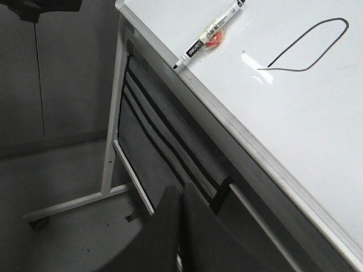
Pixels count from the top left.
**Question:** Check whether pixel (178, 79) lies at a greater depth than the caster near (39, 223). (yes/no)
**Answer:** no

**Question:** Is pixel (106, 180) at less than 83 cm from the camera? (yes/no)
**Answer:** no

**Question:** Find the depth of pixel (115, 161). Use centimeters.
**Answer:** ~100.0 cm

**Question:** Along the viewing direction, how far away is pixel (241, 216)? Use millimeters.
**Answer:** ~445 mm

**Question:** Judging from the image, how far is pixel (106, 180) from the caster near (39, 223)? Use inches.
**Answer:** ~10.9 in

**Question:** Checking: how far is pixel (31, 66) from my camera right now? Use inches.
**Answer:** ~37.4 in

